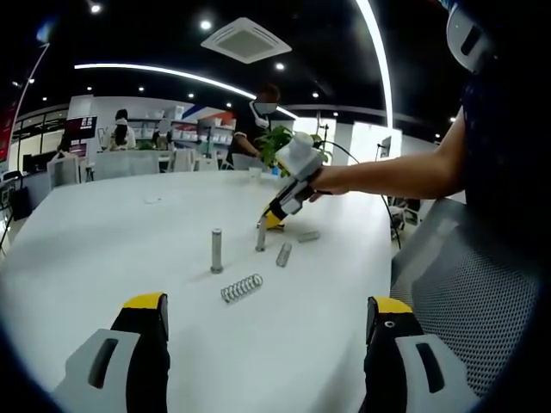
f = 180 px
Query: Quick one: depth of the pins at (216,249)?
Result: Roughly 20.8 centimetres from the viewpoint.
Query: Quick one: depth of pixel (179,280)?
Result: Roughly 18.9 centimetres from the viewpoint.
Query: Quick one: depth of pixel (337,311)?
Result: Roughly 17.6 centimetres from the viewpoint.
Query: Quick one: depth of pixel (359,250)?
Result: Roughly 33.4 centimetres from the viewpoint.
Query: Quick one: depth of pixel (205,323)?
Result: Roughly 13.9 centimetres from the viewpoint.
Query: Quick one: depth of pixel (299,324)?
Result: Roughly 15.5 centimetres from the viewpoint.
